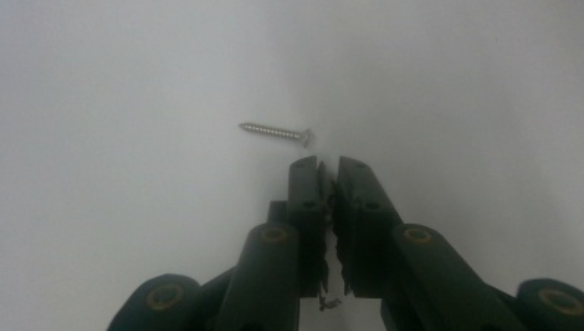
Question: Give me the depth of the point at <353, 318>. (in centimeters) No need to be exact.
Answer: 11 cm.

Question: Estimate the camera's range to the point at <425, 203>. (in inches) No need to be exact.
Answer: 4 in.

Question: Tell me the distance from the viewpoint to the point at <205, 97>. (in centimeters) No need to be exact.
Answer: 11 cm.

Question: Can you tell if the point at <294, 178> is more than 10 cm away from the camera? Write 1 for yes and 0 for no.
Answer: 0

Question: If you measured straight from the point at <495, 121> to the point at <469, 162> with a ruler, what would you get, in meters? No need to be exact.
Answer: 0.02 m.

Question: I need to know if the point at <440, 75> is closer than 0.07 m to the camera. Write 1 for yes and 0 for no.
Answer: 0

